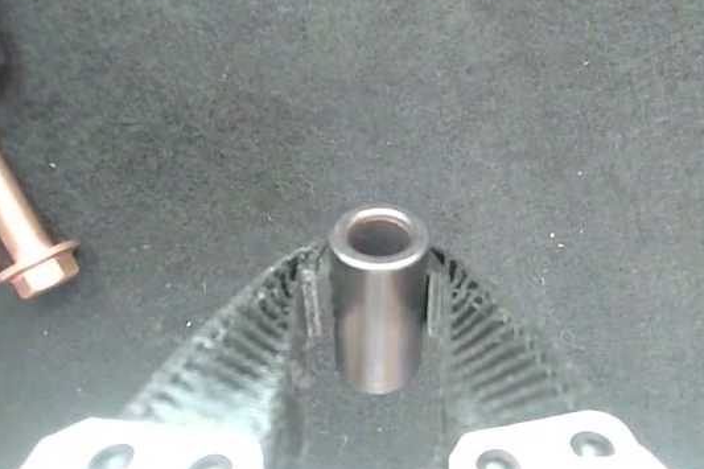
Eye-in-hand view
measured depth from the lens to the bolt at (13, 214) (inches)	7
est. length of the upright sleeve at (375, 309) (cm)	4
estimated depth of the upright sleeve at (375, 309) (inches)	5
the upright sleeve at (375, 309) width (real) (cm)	2
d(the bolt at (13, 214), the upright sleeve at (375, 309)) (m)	0.12
